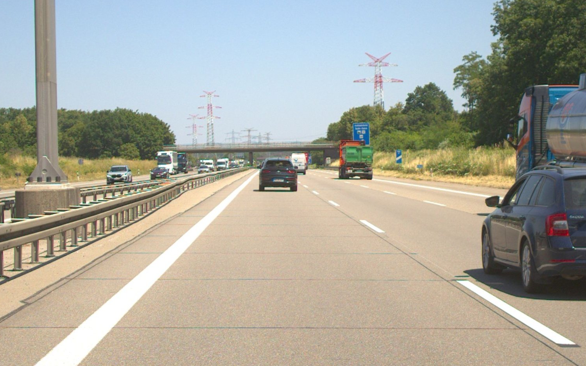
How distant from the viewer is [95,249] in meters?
22.9

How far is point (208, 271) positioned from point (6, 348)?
7.56m

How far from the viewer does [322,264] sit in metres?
19.8

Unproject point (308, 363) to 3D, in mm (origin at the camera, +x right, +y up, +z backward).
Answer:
(115, -1347, -10083)

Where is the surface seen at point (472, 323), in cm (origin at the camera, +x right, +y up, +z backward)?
(171, -132, -1275)

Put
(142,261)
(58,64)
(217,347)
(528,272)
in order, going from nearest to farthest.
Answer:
1. (217,347)
2. (528,272)
3. (142,261)
4. (58,64)

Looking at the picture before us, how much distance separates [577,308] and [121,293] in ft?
16.6

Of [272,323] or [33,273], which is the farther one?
[33,273]

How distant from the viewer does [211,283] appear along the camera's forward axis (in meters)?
16.6

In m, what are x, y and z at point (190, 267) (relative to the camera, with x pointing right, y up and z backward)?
(-1.46, -1.19, -19.02)

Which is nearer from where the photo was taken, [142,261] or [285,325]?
[285,325]

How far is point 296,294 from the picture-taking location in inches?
601

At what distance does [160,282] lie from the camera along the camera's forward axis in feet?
54.5

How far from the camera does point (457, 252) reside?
2268cm

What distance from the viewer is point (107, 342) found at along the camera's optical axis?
11152mm

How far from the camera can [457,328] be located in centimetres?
1231

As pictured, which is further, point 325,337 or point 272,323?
point 272,323

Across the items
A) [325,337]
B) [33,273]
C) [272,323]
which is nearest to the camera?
[325,337]

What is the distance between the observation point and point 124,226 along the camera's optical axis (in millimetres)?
29407

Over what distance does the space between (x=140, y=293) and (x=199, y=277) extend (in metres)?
2.19

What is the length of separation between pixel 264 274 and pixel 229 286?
1.97 m

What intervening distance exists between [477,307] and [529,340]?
8.39 ft

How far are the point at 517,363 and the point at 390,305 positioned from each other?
13.3 feet
